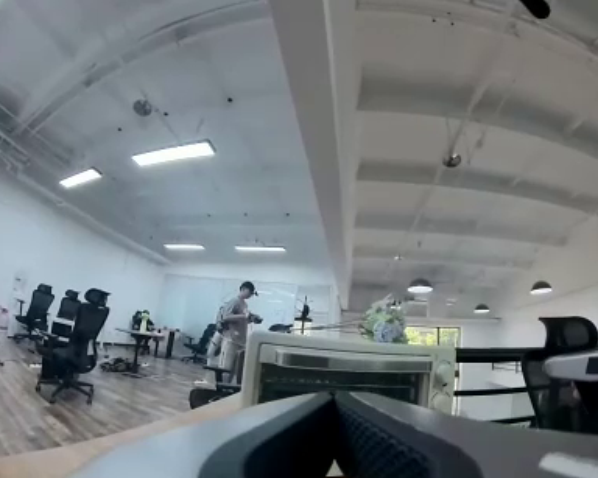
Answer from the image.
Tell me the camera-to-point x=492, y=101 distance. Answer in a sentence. Point x=492, y=101 is at a depth of 7.3 ft.
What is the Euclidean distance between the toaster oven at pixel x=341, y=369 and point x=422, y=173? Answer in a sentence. Point x=422, y=173 lies at a distance from the toaster oven at pixel x=341, y=369 of about 14.1 ft.
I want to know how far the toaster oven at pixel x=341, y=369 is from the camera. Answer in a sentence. The toaster oven at pixel x=341, y=369 has a depth from the camera of 1.2 ft.
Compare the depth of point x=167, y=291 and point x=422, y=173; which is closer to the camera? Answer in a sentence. Out of point x=167, y=291 and point x=422, y=173, closest to the camera is point x=422, y=173.
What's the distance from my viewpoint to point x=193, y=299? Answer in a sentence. Point x=193, y=299 is at a depth of 19.4 ft.
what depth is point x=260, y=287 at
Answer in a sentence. The estimated depth of point x=260, y=287 from the camera is 20.2 ft.
